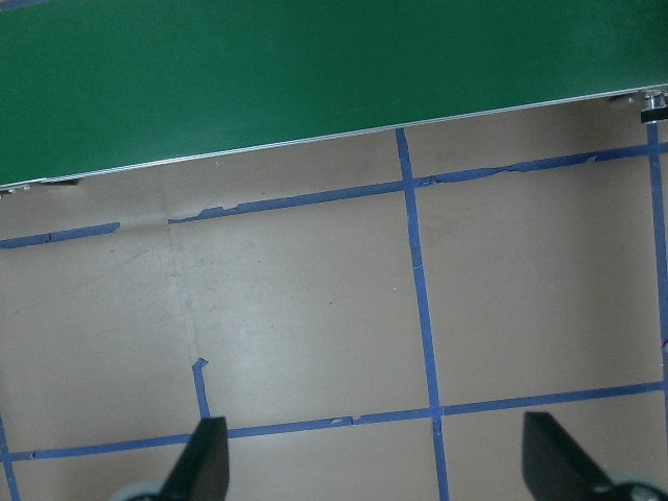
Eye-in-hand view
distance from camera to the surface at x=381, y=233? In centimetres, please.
49.3 cm.
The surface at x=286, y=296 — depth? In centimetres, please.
It's about 50.6 cm away.
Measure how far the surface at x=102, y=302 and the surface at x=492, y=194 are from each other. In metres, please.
approx 0.423 m
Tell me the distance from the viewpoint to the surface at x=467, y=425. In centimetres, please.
About 51.1 cm from the camera.
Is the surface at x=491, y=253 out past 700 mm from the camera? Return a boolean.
False
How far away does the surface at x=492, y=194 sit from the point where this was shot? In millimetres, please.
482 mm or so.
